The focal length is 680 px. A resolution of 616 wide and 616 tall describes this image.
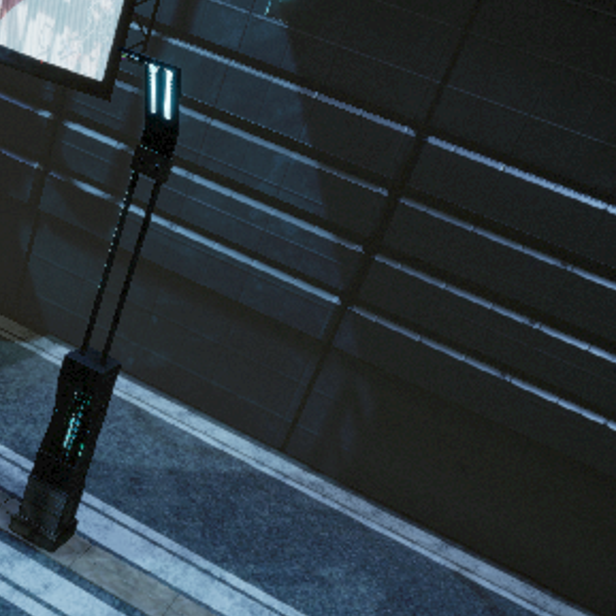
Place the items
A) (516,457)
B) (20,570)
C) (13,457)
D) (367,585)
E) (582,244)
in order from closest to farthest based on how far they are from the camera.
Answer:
1. (20,570)
2. (13,457)
3. (367,585)
4. (582,244)
5. (516,457)

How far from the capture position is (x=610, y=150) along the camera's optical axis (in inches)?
403

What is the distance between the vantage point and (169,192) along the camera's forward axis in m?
11.6

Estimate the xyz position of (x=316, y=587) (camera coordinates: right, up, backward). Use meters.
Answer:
(0.08, -3.85, -9.19)

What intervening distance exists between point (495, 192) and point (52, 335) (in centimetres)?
850

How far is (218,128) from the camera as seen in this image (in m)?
11.2

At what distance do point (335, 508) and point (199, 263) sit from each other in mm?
4762

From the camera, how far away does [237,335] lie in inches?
475

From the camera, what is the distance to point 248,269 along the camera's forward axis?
11.6 metres

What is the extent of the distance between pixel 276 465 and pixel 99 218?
5.42m

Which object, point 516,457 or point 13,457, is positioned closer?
point 13,457

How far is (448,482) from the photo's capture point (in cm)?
1165

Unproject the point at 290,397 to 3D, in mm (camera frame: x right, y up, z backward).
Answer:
(-360, -1622, -12037)

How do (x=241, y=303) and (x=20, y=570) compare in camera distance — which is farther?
(x=241, y=303)

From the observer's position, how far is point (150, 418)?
456 inches

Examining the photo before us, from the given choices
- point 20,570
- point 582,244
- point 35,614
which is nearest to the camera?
point 35,614

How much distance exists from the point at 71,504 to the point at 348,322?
5.39m

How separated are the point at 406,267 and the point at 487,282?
1.23 m

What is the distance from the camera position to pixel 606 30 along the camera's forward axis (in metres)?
9.98

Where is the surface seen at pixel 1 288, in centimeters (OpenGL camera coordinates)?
(-616, 36, -1306)

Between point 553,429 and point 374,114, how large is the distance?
18.5ft

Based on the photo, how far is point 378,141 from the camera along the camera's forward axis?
10706mm

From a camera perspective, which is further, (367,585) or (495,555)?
(495,555)
